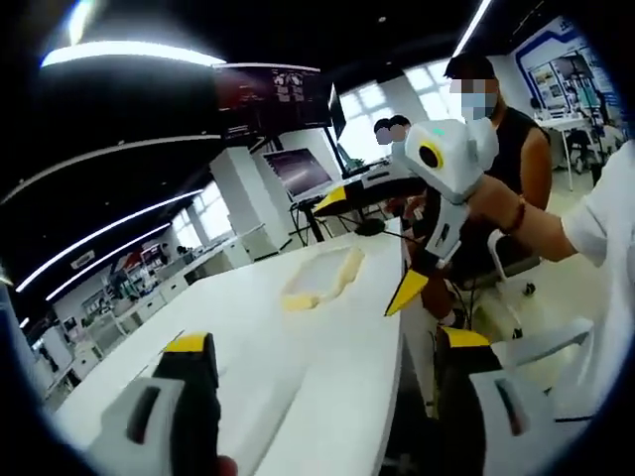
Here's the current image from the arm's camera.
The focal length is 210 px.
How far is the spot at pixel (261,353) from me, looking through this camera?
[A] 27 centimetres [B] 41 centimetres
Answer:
A
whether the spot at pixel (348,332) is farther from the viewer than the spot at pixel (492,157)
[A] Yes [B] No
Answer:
A
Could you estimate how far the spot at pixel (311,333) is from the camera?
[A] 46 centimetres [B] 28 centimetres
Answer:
B
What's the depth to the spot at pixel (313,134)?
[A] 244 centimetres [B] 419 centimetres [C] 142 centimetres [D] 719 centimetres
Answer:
B
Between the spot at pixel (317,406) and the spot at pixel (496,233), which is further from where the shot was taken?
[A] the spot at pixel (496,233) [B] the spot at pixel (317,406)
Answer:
A
